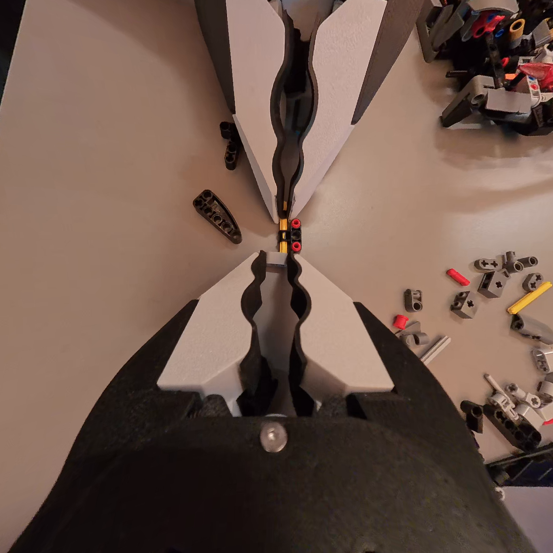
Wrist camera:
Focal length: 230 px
the spot at (392, 340) range from camera: 7.7cm
the spot at (470, 390) distance from viewpoint: 15.2cm
the spot at (542, 477) depth value: 13.9cm
distance from camera to the spot at (251, 41): 10.0cm
the spot at (13, 208) depth estimate: 14.7cm
